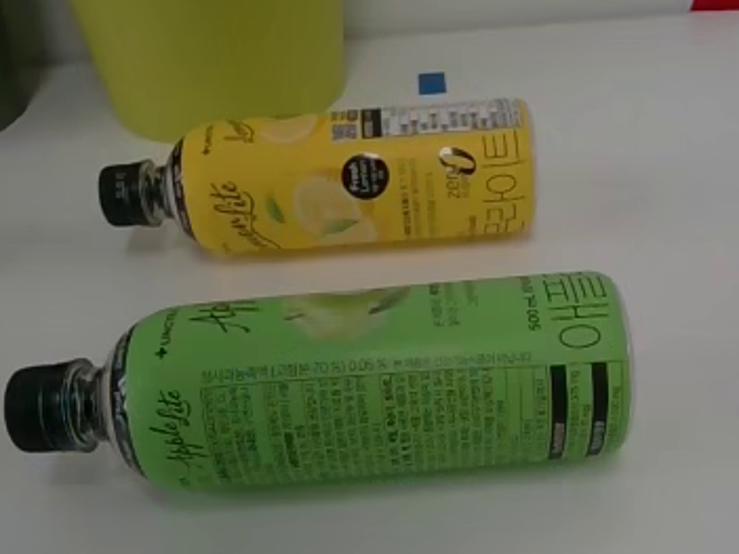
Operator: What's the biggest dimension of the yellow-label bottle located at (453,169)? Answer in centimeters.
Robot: Approx. 20.3 centimeters.
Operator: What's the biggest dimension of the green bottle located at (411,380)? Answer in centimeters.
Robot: Approx. 20.2 centimeters.
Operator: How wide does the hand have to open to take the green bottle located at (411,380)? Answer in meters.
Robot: Approx. 0.060 meters.
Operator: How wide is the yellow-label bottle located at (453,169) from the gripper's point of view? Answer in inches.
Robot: Approx. 2.3 inches.
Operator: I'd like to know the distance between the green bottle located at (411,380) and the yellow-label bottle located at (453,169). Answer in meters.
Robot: Approx. 0.149 meters.
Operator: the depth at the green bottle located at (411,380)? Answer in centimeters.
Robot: Approx. 25.4 centimeters.
